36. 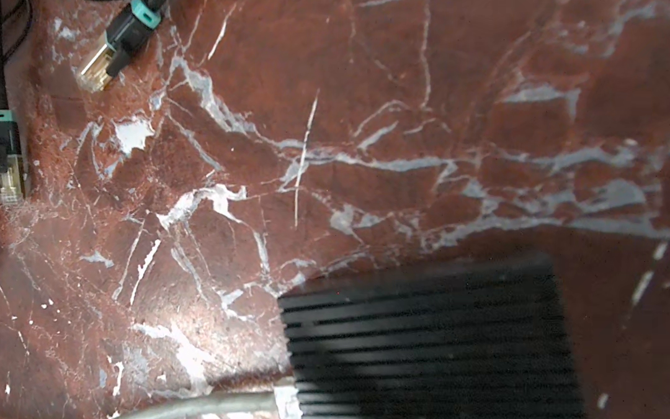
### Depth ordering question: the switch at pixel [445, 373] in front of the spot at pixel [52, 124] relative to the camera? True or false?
True.

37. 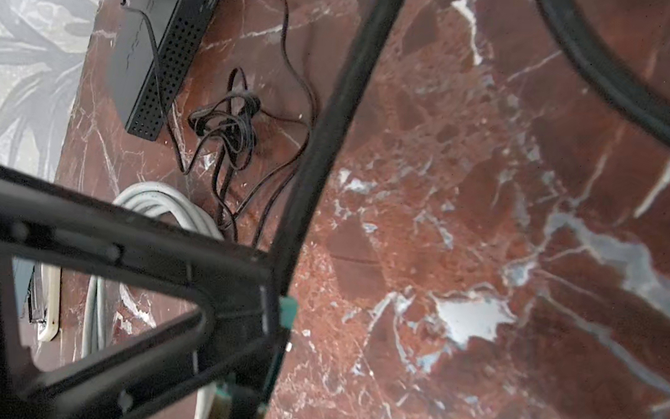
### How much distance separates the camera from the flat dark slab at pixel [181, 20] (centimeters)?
Roughly 27.3 centimetres from the viewpoint.

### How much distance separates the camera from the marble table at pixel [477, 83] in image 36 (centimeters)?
Looks like 13.4 centimetres.

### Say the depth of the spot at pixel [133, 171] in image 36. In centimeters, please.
Close to 16.7 centimetres.

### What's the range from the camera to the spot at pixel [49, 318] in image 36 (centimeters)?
It's about 18.2 centimetres away.

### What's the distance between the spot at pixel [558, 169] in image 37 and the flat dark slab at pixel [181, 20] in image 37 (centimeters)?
Roughly 23.8 centimetres.

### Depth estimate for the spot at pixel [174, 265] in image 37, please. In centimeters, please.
7.2 centimetres, roughly.

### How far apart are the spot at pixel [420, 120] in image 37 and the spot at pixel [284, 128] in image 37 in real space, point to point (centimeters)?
Just about 7.3 centimetres.

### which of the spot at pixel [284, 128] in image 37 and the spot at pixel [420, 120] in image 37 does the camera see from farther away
The spot at pixel [284, 128] in image 37 is further.

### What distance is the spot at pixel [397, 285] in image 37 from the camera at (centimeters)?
Roughly 16.0 centimetres from the viewpoint.

